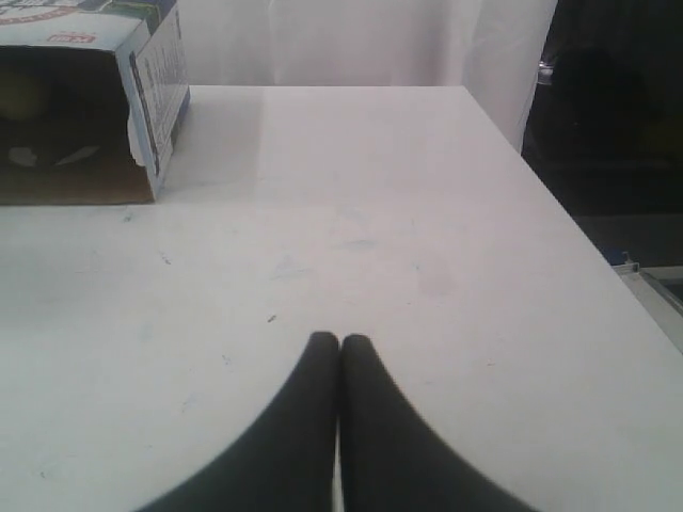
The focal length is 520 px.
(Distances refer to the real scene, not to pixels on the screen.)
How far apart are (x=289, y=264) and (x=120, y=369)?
138 mm

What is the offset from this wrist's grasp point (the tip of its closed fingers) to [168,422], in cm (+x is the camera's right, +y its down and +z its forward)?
(-9.2, 7.0, 16.6)

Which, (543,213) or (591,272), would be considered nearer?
(591,272)

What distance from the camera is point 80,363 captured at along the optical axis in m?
0.32

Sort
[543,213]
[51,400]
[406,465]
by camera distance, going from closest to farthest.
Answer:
[406,465], [51,400], [543,213]

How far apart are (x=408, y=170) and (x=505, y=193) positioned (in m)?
0.10

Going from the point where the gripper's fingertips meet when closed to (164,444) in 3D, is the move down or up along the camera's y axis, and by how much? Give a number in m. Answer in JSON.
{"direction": "down", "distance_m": 0.078}

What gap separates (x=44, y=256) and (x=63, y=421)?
0.532 ft

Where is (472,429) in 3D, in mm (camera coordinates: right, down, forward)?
(71, 106, 287)

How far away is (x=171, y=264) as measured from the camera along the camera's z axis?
39.7cm

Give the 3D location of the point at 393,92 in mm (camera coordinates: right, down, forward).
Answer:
(72, -192, 716)

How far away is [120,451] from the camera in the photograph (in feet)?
0.89

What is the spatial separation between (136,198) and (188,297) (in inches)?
5.48

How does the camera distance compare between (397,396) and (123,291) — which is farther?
(123,291)

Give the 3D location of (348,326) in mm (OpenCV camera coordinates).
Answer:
(5, 62, 347)

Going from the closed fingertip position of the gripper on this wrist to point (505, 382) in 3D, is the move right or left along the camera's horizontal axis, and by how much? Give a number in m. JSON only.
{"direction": "right", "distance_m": 0.098}

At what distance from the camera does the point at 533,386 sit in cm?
31.2

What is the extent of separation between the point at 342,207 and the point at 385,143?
145 mm

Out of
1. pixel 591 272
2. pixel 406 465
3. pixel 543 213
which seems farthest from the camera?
pixel 543 213

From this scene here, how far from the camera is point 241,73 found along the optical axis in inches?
29.55

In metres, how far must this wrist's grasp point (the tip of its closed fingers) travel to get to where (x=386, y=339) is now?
0.22

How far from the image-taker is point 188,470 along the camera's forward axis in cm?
26.4

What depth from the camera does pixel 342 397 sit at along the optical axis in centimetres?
9.3

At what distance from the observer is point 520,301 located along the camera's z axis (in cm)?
37.3

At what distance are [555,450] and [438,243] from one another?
0.19m

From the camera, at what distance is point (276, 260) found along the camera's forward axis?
15.87 inches

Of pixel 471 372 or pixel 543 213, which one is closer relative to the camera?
pixel 471 372
